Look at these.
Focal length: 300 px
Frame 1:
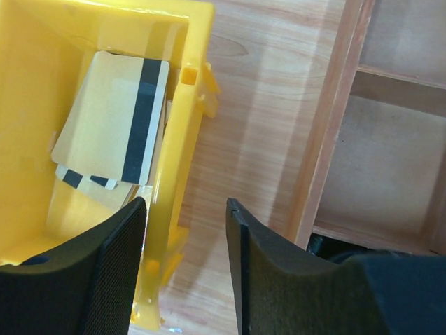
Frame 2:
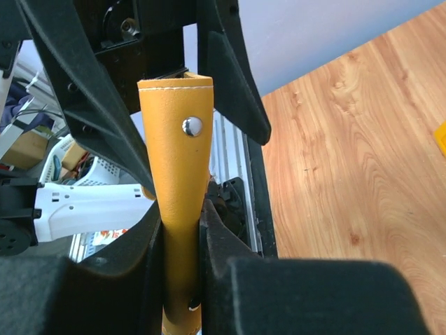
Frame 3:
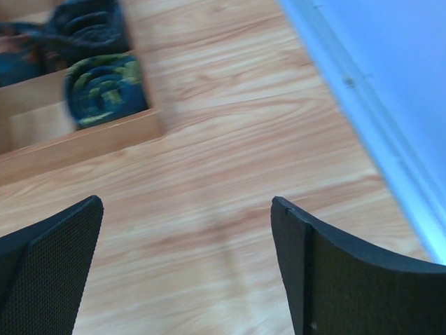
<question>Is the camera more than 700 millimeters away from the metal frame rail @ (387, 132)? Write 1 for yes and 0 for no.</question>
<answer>0</answer>
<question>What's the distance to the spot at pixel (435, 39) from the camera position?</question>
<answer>339 millimeters.</answer>
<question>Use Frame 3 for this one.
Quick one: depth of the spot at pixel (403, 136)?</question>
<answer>385 millimeters.</answer>
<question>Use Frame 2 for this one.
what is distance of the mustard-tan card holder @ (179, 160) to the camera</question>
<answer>102 millimeters.</answer>
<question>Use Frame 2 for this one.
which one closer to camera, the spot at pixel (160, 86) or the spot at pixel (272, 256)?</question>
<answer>The spot at pixel (160, 86).</answer>
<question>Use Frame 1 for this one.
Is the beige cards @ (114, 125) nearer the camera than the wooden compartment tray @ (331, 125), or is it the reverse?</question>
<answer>The wooden compartment tray.</answer>
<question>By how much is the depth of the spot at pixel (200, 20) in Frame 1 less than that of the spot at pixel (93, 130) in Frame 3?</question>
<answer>157 millimeters.</answer>
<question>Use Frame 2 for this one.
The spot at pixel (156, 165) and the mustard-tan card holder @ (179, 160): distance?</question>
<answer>9 millimeters.</answer>
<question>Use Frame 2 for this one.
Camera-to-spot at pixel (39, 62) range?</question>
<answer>577 millimeters.</answer>
